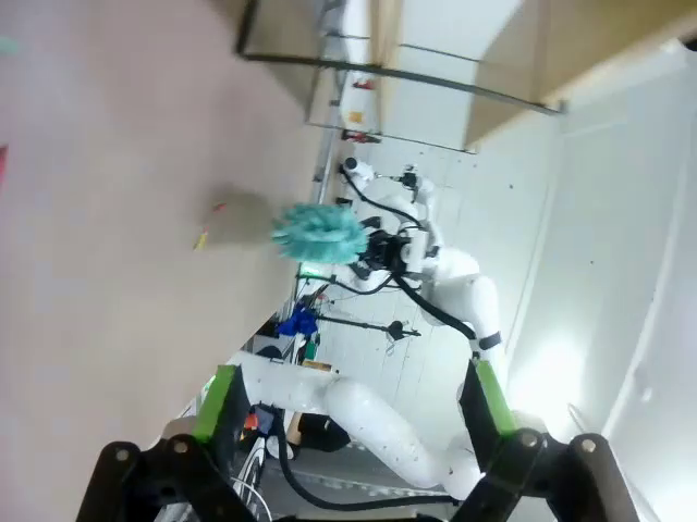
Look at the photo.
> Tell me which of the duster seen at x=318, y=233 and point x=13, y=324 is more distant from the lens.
the duster seen at x=318, y=233
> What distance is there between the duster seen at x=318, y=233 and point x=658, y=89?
2522 millimetres
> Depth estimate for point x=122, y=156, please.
243 millimetres
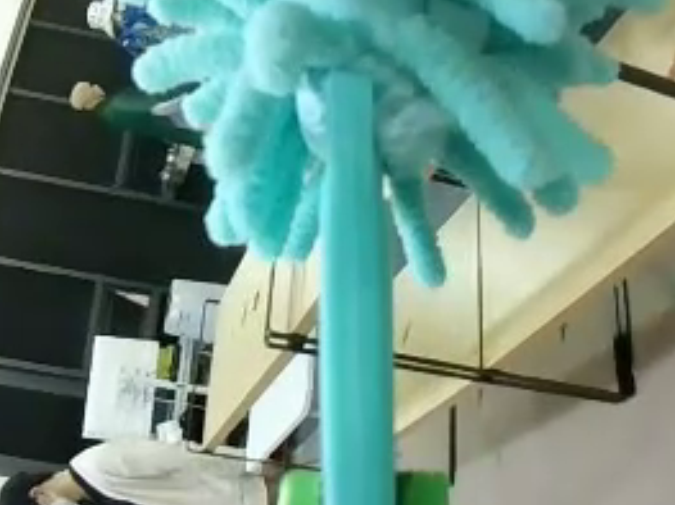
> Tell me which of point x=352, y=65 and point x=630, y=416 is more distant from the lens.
point x=630, y=416
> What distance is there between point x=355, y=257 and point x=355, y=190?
9 millimetres
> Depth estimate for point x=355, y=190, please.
130 millimetres
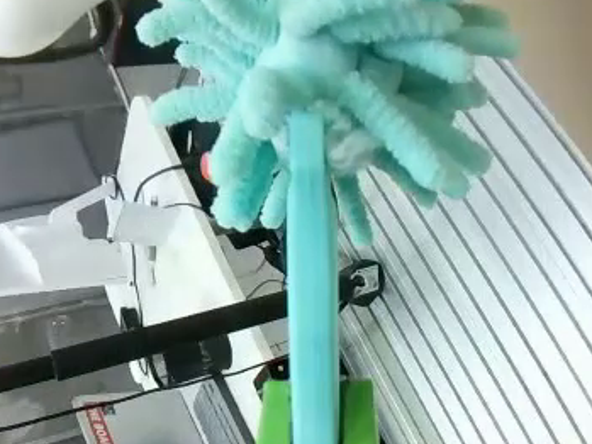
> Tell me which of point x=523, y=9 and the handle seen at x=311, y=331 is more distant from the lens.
point x=523, y=9
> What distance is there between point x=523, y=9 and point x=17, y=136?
3959 millimetres
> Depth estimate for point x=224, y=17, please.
118 millimetres
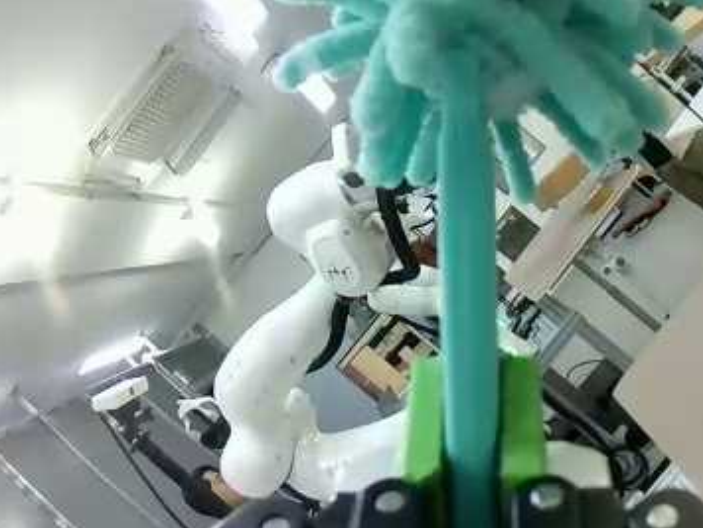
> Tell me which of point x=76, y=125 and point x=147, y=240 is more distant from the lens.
point x=147, y=240
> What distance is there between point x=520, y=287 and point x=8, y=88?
2026 millimetres
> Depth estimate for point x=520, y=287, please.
2726 millimetres
